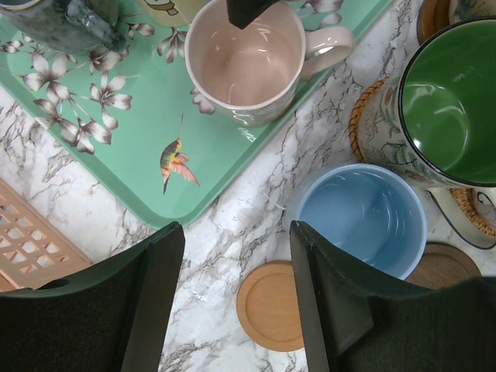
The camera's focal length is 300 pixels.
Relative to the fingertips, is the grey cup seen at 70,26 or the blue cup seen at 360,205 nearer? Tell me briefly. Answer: closer: the blue cup
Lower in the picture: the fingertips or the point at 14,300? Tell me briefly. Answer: The point at 14,300 is lower in the picture.
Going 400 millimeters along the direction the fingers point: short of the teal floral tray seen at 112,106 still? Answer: No.
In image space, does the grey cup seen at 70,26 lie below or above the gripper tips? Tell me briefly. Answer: The grey cup seen at 70,26 appears above the gripper tips in the image.
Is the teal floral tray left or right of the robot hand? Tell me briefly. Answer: From what I can see, left.
